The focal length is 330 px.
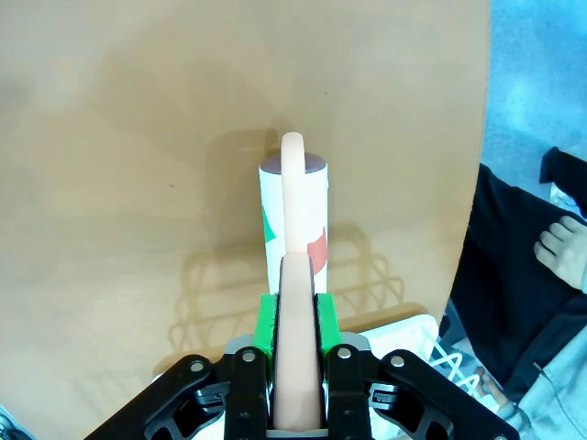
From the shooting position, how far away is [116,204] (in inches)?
8.15

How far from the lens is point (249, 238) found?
0.246 metres

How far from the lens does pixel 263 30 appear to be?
0.179 meters

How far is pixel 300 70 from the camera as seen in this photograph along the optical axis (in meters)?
0.196

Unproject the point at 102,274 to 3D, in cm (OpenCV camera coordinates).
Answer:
(-14.8, 3.8, 22.8)

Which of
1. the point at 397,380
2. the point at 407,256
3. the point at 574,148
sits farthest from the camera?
the point at 574,148

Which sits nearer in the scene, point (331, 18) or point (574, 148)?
point (331, 18)

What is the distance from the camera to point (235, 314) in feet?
0.909

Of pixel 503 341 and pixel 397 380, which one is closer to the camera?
pixel 397 380

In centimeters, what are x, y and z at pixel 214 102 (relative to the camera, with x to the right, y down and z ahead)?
(-4.9, -7.7, 19.4)

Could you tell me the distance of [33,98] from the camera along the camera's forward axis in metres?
0.156

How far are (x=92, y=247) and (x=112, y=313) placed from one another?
0.215ft

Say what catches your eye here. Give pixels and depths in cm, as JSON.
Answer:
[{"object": "roll", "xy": [316, 207], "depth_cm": 17.5}, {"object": "table", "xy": [138, 137], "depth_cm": 19.1}]

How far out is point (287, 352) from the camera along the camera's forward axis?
0.349 ft

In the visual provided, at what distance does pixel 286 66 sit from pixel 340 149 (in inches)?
2.77

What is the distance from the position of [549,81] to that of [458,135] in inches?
64.51

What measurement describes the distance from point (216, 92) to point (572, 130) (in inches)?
84.01

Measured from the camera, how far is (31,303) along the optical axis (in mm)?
221
